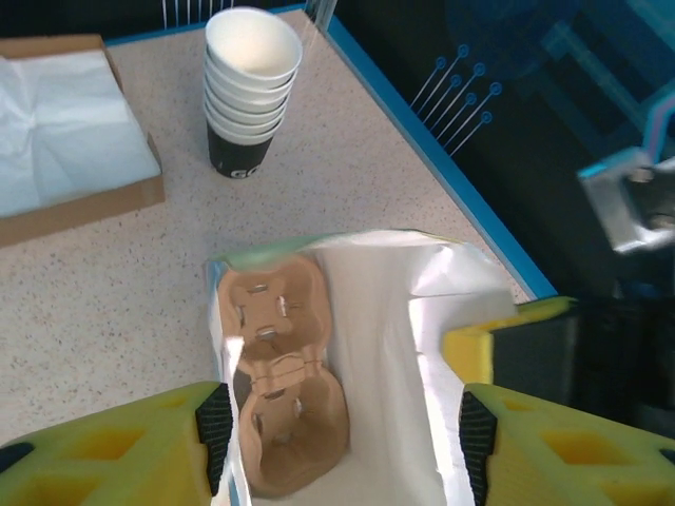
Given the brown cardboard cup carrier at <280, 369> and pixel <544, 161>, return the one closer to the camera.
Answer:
brown cardboard cup carrier at <280, 369>
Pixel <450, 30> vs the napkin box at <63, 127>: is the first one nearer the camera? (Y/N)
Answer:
N.
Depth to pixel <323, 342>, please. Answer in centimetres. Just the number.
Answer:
37.2
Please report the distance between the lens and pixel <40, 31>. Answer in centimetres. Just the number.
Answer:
50.6
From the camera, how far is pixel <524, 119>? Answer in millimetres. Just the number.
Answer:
559
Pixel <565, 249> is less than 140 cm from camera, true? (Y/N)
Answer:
Y.
